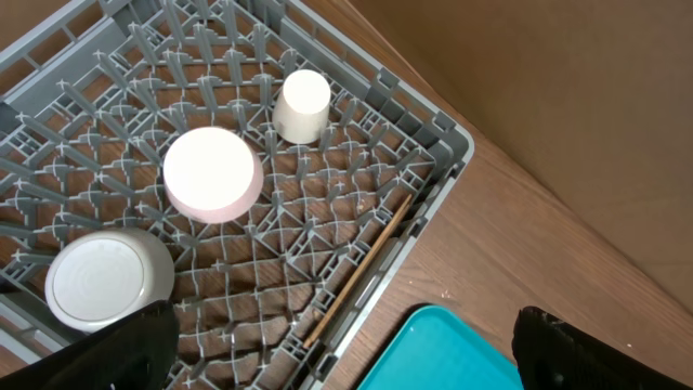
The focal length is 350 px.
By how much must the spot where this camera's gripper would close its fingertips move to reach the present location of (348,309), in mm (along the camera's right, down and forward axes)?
(2, 106, 339)

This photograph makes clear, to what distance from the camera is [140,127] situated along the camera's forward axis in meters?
0.472

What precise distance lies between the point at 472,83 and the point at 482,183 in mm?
160

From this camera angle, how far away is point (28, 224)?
42.0 centimetres

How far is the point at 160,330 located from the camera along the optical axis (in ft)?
0.285

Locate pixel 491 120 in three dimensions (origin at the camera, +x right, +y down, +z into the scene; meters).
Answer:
(0.233, -0.122, 0.569)

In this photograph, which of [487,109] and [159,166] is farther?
[487,109]

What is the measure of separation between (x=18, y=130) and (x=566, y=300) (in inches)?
32.07

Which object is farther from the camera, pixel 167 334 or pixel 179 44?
pixel 179 44

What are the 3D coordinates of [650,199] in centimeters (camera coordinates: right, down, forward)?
(41.5, 0.5, 47.7)

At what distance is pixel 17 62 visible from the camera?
42.3 cm

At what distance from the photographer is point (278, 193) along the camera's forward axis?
47.2 centimetres

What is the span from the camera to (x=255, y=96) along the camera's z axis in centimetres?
52.0

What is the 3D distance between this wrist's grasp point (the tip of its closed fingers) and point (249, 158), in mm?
345

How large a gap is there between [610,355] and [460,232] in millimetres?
502

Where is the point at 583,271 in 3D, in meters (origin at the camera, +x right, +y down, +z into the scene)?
(0.393, 0.125, 0.581)

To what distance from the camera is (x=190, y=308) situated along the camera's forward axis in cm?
43.3

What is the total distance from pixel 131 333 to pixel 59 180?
1.590 ft

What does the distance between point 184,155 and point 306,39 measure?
241mm

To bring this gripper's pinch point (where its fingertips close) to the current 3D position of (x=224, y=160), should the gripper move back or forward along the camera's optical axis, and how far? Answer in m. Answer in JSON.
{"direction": "forward", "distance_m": 0.310}

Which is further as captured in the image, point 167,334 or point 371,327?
point 371,327

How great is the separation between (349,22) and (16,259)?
565 mm

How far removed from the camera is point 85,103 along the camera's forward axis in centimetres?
45.5

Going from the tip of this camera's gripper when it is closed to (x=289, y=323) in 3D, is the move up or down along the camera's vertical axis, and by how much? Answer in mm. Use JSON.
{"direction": "down", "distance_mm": 130}

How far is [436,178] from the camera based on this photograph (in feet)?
1.691

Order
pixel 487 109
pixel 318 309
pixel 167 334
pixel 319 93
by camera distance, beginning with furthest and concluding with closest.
pixel 487 109 > pixel 318 309 > pixel 319 93 > pixel 167 334

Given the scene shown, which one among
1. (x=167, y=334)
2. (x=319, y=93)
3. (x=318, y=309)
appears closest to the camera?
(x=167, y=334)
